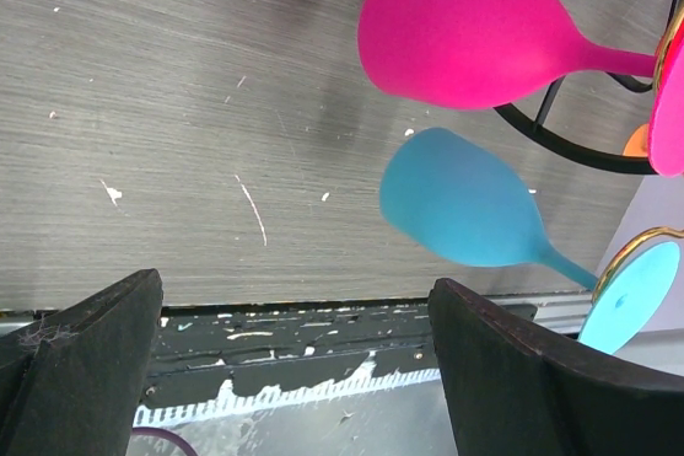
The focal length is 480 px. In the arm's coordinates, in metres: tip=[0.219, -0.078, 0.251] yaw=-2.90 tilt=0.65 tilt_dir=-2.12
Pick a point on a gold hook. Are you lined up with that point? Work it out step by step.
Gold hook: pixel (660, 231)
Going straight down, the gripper lands at: (134, 118)
Gap right in the image ≈ 0.195 m
Gap up in the image ≈ -0.021 m
Image right, in the arm's axes = (cos(yaw), sin(yaw)) = (cos(-2.90), sin(-2.90)) = (-0.971, -0.239)
Image up, in the arm's axes = (-sin(yaw), cos(yaw)) = (0.239, -0.971)
Move = gap right × image right + gap up × image up = 0.195 × (-0.971, -0.239) + (-0.021) × (0.239, -0.971) = (-0.194, -0.026) m
Target = tip + move = (0.219, -0.078) + (-0.194, -0.026) = (0.025, -0.104) m
Length of the move = √((-0.194)² + (-0.026)²) = 0.196 m
Lined up (within 0.02 m)? 0.196 ≥ 0.02, so no
